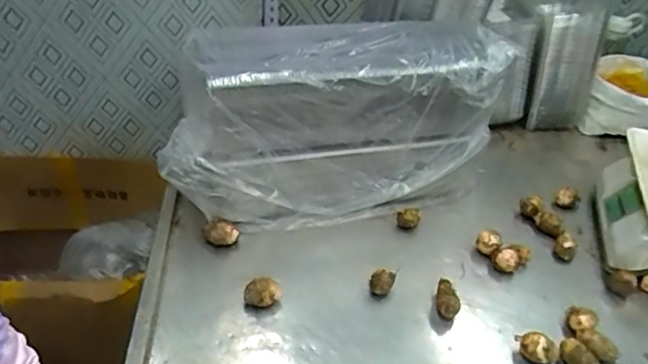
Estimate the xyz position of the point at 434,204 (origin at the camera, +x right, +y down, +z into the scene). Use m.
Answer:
(0.191, 0.039, 0.945)

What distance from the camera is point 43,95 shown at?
51.74 inches

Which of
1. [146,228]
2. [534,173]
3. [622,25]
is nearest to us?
[534,173]

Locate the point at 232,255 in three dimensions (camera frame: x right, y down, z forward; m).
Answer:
(-0.139, 0.112, 0.829)

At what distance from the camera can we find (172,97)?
1366 millimetres

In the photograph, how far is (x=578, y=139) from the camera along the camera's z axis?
1.125m

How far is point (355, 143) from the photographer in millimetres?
822

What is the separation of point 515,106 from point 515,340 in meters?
0.525

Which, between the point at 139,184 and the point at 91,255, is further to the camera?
the point at 139,184

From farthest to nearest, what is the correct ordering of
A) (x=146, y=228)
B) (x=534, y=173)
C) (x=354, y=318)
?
(x=146, y=228)
(x=534, y=173)
(x=354, y=318)

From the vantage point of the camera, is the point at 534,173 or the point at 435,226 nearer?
the point at 435,226

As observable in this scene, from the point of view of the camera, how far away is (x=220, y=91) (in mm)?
715

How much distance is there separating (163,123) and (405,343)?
936 millimetres

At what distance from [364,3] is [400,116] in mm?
490

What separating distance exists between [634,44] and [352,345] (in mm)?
1047

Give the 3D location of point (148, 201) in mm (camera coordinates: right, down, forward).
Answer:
(-466, 52, 1448)

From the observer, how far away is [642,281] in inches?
32.03

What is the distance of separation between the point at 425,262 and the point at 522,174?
0.312 m

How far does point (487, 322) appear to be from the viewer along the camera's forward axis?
753mm

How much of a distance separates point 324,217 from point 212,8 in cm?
62.9

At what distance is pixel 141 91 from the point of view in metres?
1.338

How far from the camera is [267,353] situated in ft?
2.274
